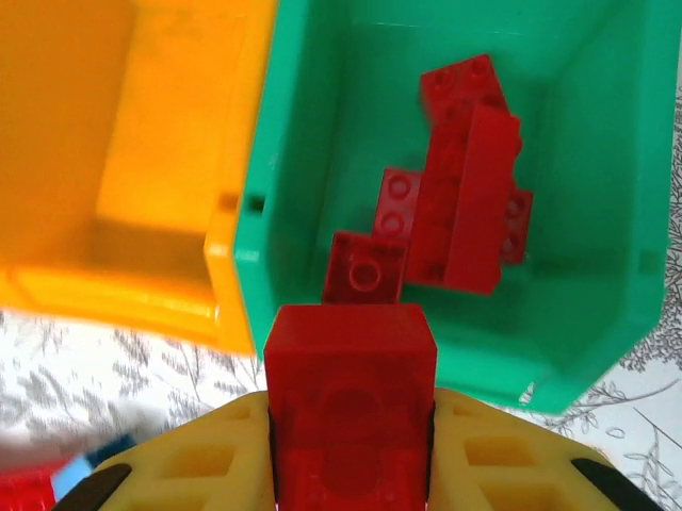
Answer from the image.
Query: closer one? the spot at pixel x=110, y=416 / the spot at pixel x=427, y=215
Result: The spot at pixel x=427, y=215.
Query: What's the distance from my viewpoint to the spot at pixel x=301, y=292?
Result: Approx. 18.1 centimetres.
Query: Checking: how far is the spot at pixel x=110, y=416 from the spot at pixel x=139, y=165?
Result: Approx. 13.0 centimetres.
Query: How far away from the viewer does the spot at pixel x=67, y=183 sit?
Result: Approx. 20.0 centimetres.
Query: Please report how much more distance separates the camera from the spot at pixel x=385, y=183 than from the spot at pixel x=304, y=437.
Result: Approx. 10.3 centimetres.
Query: What is the Euclidean distance between the spot at pixel x=427, y=215 and the spot at pixel x=301, y=292?
Result: Approx. 6.3 centimetres.
